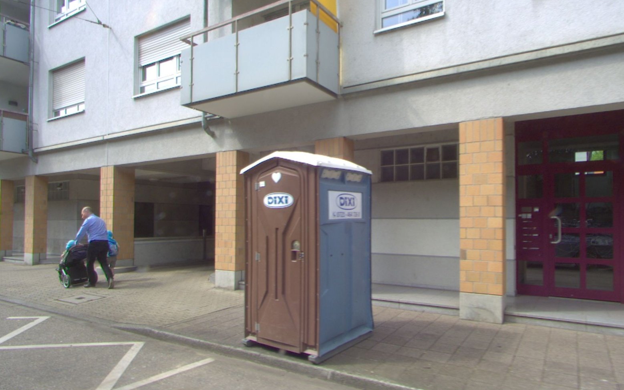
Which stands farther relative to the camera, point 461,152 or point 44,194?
point 44,194

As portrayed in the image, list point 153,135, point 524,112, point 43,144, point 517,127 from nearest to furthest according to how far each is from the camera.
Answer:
point 524,112 → point 517,127 → point 153,135 → point 43,144

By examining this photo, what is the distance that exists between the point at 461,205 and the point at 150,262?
29.2 feet

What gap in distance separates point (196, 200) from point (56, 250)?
5.65 metres

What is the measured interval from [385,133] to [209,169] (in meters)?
8.21

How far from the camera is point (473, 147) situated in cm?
559

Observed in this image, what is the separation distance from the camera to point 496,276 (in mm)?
5313

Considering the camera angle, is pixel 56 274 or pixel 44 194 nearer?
pixel 56 274

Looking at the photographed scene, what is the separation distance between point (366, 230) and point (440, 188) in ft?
9.46

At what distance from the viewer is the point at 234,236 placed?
828 cm

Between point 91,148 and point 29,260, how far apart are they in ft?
15.9

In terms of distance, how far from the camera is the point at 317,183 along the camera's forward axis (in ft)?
13.5

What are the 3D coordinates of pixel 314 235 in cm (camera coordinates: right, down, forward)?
(3, 41, 410)

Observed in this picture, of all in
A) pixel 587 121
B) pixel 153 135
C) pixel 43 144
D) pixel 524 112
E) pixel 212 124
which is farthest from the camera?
pixel 43 144

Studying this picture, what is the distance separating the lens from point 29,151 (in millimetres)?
13610

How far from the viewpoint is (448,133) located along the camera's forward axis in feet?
23.3

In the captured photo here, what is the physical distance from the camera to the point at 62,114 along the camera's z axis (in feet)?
43.8

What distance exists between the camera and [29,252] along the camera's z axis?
44.4 ft

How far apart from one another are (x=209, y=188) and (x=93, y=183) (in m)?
4.70

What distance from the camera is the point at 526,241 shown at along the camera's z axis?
647cm

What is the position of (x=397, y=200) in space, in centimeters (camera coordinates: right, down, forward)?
(169, 11, 763)

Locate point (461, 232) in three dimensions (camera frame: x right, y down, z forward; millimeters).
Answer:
(2709, 656, 6918)

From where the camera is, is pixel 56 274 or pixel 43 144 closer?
pixel 56 274
